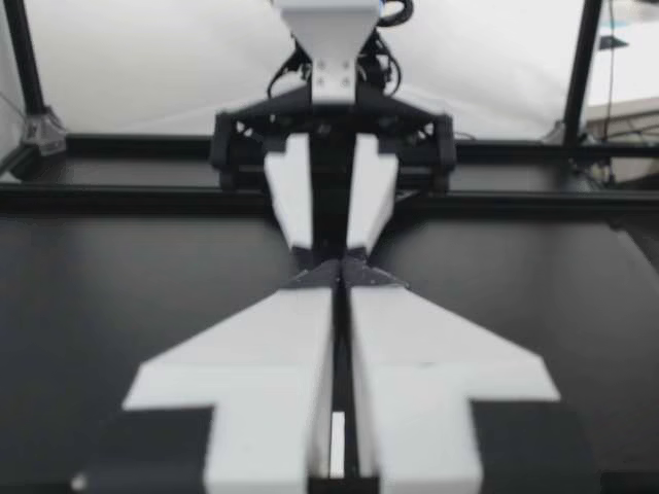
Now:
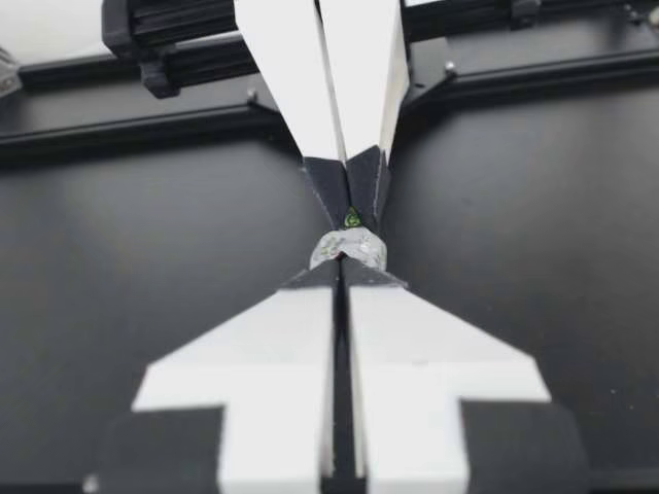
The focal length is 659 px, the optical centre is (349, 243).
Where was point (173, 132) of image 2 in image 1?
[194, 202]
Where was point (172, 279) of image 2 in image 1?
[185, 310]
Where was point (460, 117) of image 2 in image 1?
[429, 224]
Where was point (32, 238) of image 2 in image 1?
[69, 266]
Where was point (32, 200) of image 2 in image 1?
[70, 238]
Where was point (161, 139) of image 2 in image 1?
[183, 206]
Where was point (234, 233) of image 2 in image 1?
[238, 283]
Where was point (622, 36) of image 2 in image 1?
[565, 181]
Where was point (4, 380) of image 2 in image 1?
[41, 367]
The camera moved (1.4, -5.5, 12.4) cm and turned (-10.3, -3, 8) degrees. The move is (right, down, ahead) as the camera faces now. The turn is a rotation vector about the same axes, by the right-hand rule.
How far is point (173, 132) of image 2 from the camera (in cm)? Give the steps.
In image 1: (194, 202)
Lens distortion: small
Without the rotation = (194, 202) rotated by (10.3, 3, -8) degrees = (214, 102)
Parallax in x = 214 - 173 = 41 px
Pixels from centre = 214 - 349 = -135 px
Depth = (focal length * move right - pixels from centre * move ahead) / parallax = (659 * 1.4 - (-135) * 12.4) / 41 = (922.6 - (-1674)) / 41 = 2596.6 / 41 = 63.3 cm
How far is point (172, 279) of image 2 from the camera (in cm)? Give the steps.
In image 1: (185, 310)
Lens distortion: small
Without the rotation = (185, 310) rotated by (10.3, 3, -8) degrees = (224, 211)
Parallax in y = 211 - 279 = -68 px
Pixels from centre = 211 - 243 = -32 px
Depth = (focal length * move down - pixels from centre * move ahead) / parallax = (659 * (-5.5) - (-32) * 12.4) / (-68) = (-3624.5 - (-396.8)) / (-68) = -3227.7 / (-68) = 47.5 cm
